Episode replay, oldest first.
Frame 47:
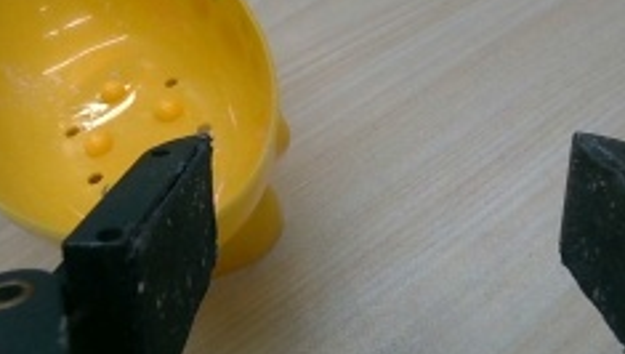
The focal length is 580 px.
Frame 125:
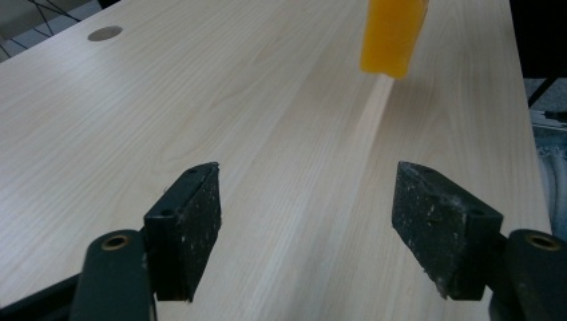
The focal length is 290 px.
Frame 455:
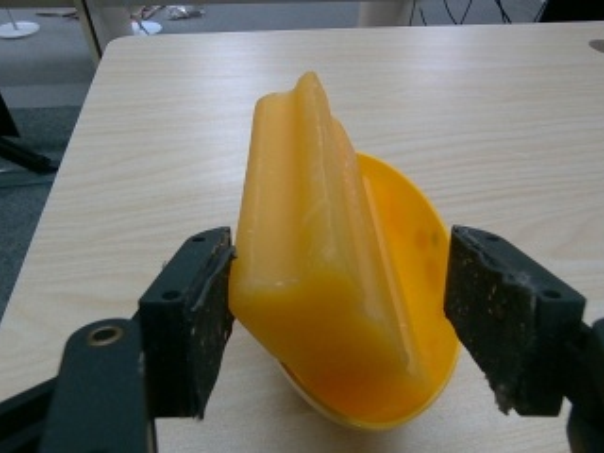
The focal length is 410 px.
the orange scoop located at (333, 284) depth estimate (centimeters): 7.8
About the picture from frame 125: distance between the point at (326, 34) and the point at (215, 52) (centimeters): 14.1
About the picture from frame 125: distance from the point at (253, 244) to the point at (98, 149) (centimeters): 17.3
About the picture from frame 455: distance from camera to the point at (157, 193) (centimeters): 26.9
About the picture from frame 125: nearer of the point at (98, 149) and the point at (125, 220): point at (125, 220)
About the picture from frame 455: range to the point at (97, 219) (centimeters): 24.9
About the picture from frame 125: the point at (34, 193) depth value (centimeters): 22.6
